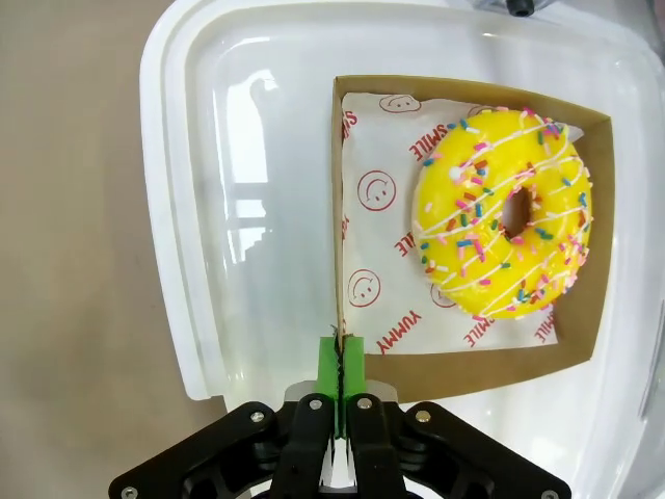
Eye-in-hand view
Has the cardboard box at pixel (583, 342) got more than 7 centimeters of space between it and the camera?
Answer:
yep
How far does the cardboard box at pixel (583, 342) sit from the spot at pixel (583, 83)? (in cm)
Answer:
14.6 centimeters
the depth at the spot at pixel (286, 372)? (in cm)
Answer:
16.8 centimeters
If you stretched a string from the spot at pixel (481, 252) straight to the spot at pixel (171, 290), how long would it be? (in cm)
Answer:
12.0 centimeters
